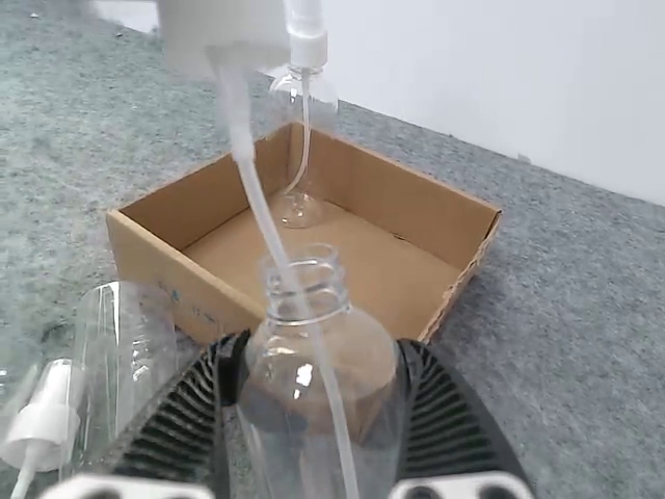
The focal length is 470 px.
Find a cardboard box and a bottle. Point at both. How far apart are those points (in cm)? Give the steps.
Cardboard box: pixel (411, 236), depth ≈ 31.9 cm
Bottle: pixel (285, 416), depth ≈ 11.0 cm
Offset in the image plane ≈ 7.8 cm
Depth offset = 31.9 - 11.0 = 20.9 cm
Straight-line distance = √(offset in the image plane² + depth offset²) = √(7.8² + 20.9²) = 22.3 cm
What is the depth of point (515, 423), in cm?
23.6
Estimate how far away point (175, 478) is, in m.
0.079
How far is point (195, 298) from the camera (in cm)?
21.3
